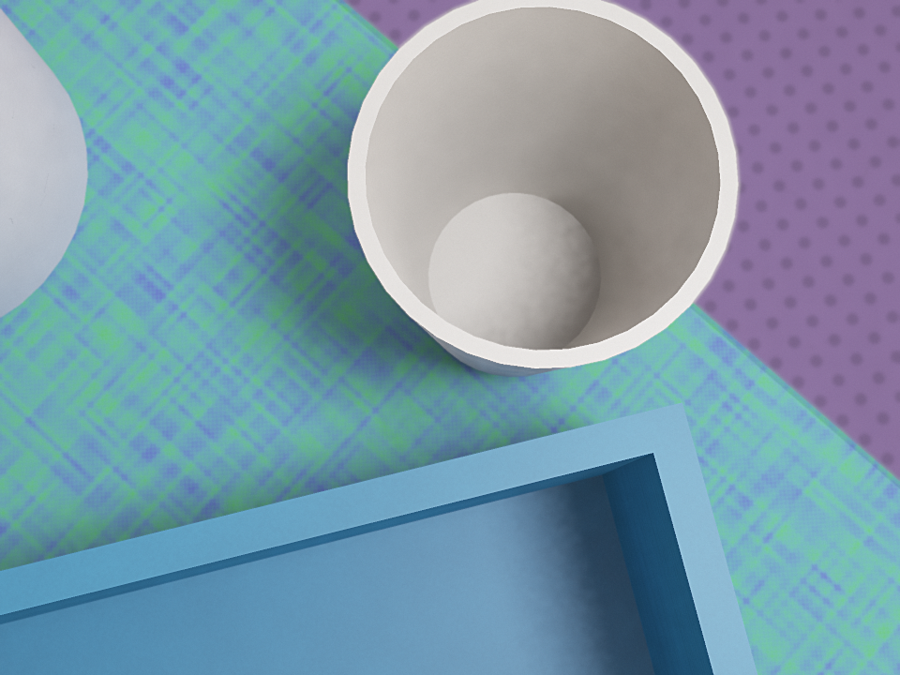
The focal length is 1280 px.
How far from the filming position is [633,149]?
9.99 inches

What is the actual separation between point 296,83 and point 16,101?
0.248 feet

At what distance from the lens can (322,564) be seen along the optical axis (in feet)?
0.950

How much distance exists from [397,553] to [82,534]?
7.2 centimetres

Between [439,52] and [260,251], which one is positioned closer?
[439,52]

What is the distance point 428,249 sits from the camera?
0.969 ft

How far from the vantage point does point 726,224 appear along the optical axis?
0.708ft

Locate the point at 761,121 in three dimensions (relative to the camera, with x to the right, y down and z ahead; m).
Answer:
(0.268, -0.186, 1.099)

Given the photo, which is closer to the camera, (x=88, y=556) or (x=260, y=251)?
(x=88, y=556)

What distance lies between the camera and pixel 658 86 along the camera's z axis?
22.9 centimetres

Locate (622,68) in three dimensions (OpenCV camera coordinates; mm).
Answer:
(32, -49, 233)

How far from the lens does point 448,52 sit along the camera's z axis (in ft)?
0.746

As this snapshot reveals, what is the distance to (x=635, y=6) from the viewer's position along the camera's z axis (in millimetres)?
1115

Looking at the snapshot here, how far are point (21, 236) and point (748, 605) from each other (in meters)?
0.182

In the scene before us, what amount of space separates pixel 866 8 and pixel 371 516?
1.023m

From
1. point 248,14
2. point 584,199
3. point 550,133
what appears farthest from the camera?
point 248,14

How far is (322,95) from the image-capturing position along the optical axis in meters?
0.310
